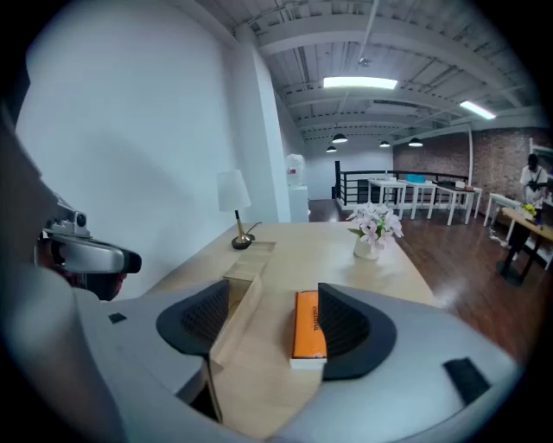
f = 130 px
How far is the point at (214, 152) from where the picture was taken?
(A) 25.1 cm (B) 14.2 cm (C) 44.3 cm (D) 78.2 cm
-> D
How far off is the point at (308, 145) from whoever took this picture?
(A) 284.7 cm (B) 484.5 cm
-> B
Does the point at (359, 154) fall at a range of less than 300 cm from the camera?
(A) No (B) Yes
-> A
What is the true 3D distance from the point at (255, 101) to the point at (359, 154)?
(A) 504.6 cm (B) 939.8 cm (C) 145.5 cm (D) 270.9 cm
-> A
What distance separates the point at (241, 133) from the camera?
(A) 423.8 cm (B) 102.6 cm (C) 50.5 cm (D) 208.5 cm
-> B
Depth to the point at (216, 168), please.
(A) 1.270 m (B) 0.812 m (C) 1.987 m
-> B
